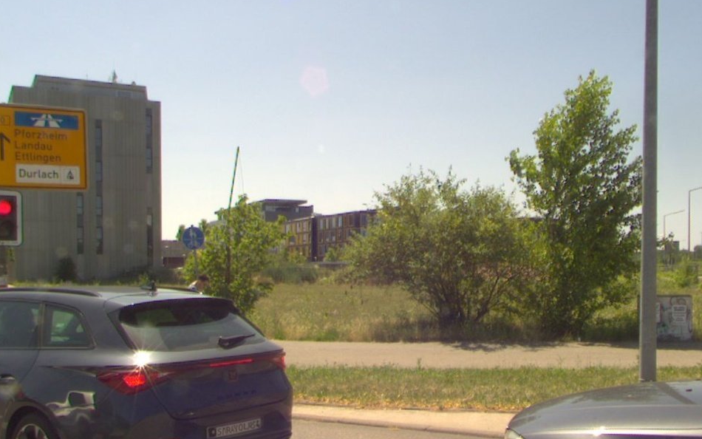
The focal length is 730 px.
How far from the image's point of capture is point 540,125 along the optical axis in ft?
59.7

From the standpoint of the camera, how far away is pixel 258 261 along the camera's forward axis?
21.5 meters

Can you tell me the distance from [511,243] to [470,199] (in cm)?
144

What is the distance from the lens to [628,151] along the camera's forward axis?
17.6 meters

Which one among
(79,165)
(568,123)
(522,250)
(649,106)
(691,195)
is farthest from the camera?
(691,195)

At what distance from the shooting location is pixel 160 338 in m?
4.70

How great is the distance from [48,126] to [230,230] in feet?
23.7

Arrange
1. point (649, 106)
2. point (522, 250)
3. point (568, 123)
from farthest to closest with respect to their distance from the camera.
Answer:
1. point (522, 250)
2. point (568, 123)
3. point (649, 106)

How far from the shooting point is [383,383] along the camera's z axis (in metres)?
9.80

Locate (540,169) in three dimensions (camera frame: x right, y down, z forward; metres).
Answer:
(4.67, -1.16, 17.86)

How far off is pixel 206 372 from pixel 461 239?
44.7 ft

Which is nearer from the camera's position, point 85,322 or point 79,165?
point 85,322

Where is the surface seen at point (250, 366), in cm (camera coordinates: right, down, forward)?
(-70, 99, 502)

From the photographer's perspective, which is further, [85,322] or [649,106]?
[649,106]

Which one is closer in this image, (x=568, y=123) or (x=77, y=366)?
(x=77, y=366)

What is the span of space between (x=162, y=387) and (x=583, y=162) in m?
15.1

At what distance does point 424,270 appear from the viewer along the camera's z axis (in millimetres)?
16576

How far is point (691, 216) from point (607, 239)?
2015 inches

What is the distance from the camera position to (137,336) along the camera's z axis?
4.70 m

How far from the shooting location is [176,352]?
5.32 metres

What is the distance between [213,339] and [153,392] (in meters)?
0.60

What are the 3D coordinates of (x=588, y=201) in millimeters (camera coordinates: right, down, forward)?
(5687, -406, 17325)

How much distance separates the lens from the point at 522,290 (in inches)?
708
